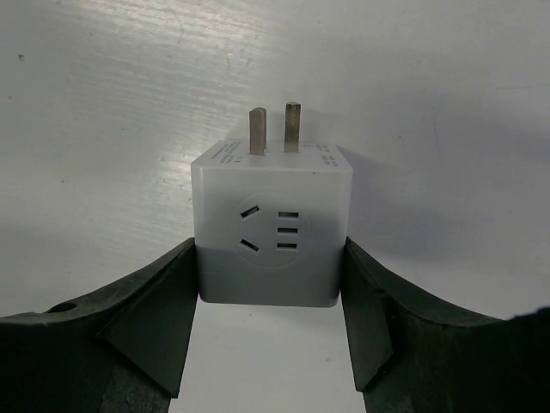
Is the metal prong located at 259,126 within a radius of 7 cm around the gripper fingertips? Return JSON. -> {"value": true}
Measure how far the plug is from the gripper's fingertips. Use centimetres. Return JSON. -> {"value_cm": 3}
